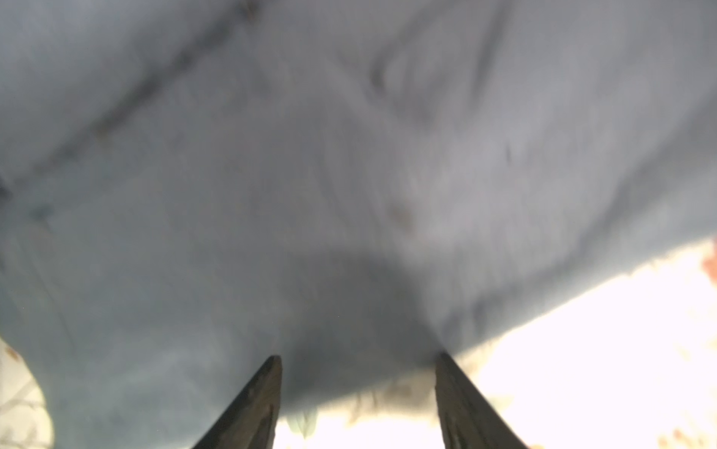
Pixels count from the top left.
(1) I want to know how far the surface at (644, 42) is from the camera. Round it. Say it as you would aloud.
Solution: Seven centimetres.
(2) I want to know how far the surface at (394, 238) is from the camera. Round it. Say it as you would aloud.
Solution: Ten centimetres.
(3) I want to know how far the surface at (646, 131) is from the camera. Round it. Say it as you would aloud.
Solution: Seven centimetres.
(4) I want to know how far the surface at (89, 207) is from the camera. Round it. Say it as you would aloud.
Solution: Twelve centimetres.
